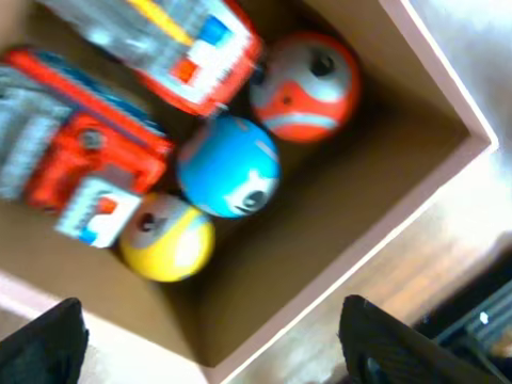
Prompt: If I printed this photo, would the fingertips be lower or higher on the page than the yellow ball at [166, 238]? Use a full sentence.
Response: In the photo, the fingertips appear lower than the yellow ball at [166, 238].

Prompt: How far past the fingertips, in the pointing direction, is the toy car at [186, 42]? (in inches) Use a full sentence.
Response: Looking down the gripper's axis, the fingertips are behind the toy car at [186, 42] by 3.0 inches.

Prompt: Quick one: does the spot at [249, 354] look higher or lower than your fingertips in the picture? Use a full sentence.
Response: The spot at [249, 354] is lower in the picture.

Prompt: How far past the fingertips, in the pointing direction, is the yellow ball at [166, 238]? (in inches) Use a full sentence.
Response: Looking down the gripper's axis, the fingertips are behind the yellow ball at [166, 238] by 3.8 inches.

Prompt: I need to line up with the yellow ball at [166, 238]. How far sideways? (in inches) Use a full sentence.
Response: Seen from the wrist camera, the yellow ball at [166, 238] is offset from the fingertips by 1.1 inches to the left.

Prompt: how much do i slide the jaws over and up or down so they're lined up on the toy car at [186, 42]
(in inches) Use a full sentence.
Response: In the plane normal to the approach direction, the tool must move to align with the toy car at [186, 42] by 0.5 inches to the left and 2.6 inches up.

